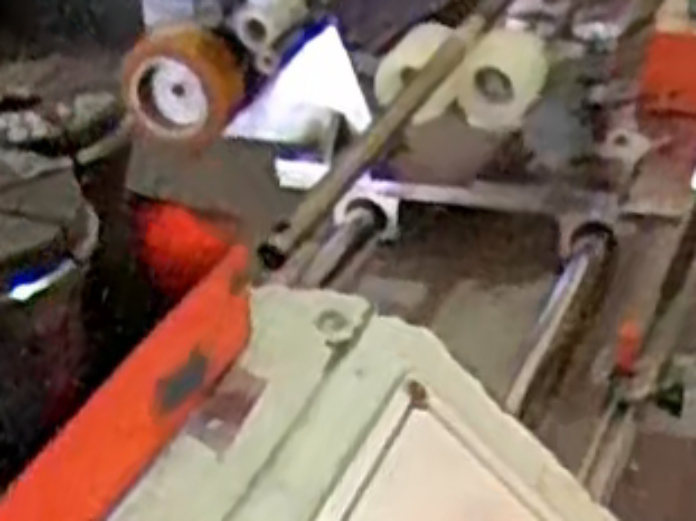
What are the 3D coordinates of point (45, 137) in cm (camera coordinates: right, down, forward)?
(-9.3, -3.8, 46.2)

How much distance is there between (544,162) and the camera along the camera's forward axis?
161.3 centimetres

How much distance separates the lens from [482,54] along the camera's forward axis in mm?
1459

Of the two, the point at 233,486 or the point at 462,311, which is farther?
the point at 462,311

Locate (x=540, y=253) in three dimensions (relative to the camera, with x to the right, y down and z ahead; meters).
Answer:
(0.207, -0.007, 1.618)

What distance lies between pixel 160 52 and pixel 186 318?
111.9 cm

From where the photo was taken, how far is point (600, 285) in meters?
1.609

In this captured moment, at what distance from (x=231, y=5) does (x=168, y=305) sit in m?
1.168

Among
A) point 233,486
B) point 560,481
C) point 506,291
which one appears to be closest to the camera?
point 233,486

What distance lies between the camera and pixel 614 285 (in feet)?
5.281

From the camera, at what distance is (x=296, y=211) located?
1.658 metres

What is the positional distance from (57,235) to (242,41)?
1125 millimetres

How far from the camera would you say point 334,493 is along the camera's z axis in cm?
48.8

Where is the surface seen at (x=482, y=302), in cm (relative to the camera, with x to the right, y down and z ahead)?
(15.1, 4.8, 169.3)

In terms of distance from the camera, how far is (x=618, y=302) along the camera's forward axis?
161.9 cm

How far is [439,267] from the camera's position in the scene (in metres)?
1.682

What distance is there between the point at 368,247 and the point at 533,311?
0.199 m

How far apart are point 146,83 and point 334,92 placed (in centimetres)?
21.2

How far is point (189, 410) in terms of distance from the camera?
503 mm

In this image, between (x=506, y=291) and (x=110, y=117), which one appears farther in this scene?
(x=506, y=291)

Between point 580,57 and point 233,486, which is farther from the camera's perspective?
point 580,57

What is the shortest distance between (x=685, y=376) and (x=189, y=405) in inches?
41.60

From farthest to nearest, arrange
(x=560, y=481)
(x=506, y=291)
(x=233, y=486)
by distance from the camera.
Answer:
(x=506, y=291) → (x=560, y=481) → (x=233, y=486)
